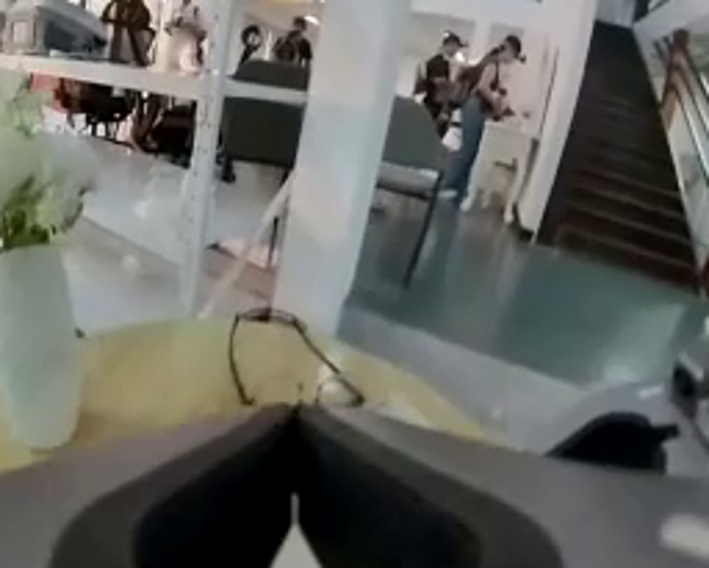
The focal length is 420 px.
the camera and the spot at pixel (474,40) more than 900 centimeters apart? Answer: nope
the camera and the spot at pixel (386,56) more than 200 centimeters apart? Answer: nope
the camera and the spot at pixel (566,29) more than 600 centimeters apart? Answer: nope
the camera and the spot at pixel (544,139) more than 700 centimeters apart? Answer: nope
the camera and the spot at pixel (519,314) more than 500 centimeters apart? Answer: nope
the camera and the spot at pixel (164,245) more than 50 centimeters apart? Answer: yep
